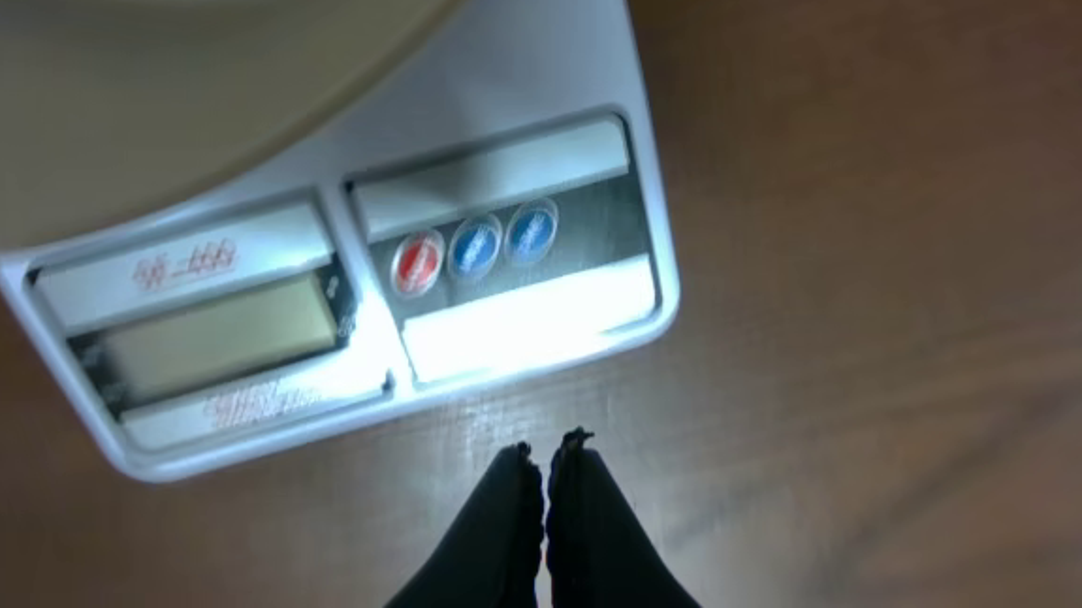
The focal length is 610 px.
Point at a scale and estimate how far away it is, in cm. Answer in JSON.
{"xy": [428, 260], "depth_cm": 14.8}
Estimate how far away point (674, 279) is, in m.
0.159
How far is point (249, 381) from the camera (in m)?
0.151
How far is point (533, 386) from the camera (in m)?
0.177
